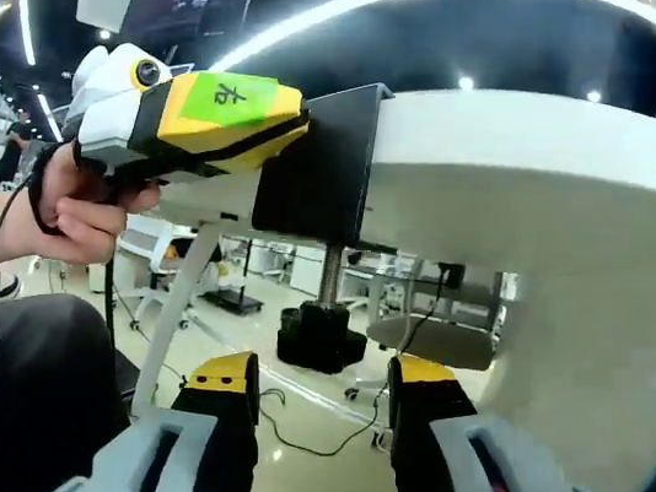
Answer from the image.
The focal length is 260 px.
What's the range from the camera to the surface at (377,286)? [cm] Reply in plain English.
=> Relative to the camera, the surface at (377,286) sits at a depth of 102.3 cm.
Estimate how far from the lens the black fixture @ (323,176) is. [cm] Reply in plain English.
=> From the viewpoint of this photo, the black fixture @ (323,176) is 8.1 cm away.
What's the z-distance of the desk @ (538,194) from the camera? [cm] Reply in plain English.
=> From the viewpoint of this photo, the desk @ (538,194) is 5.8 cm away.
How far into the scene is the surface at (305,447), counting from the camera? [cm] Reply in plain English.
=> In camera coordinates, the surface at (305,447) has a depth of 68.4 cm.
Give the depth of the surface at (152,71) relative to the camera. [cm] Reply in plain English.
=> The camera is separated from the surface at (152,71) by 11.7 cm.
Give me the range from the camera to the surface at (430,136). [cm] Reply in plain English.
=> The z-distance from the camera to the surface at (430,136) is 6.4 cm.
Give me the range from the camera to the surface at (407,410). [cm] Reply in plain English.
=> The surface at (407,410) sits 6.5 cm from the camera.
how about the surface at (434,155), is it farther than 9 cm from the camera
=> No.
